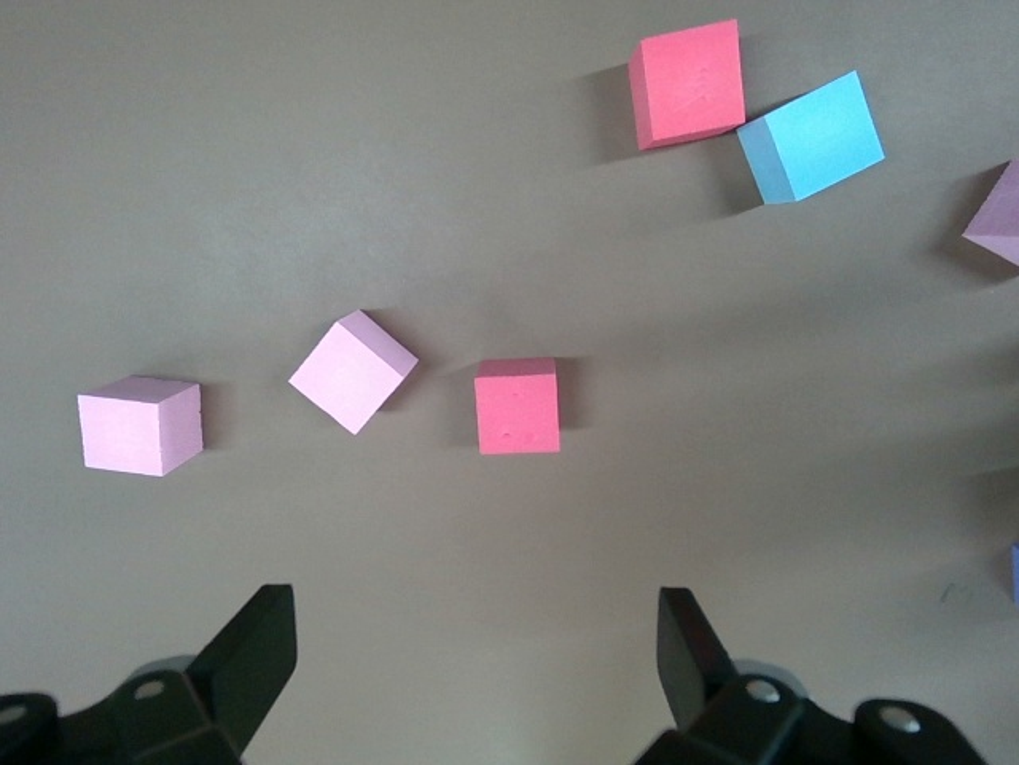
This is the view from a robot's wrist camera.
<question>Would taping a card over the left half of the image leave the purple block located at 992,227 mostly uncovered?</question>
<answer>yes</answer>
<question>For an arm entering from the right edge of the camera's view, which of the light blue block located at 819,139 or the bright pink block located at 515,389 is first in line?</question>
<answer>the light blue block</answer>
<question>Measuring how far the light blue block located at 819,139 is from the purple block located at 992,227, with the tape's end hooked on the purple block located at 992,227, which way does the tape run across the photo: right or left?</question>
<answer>left</answer>
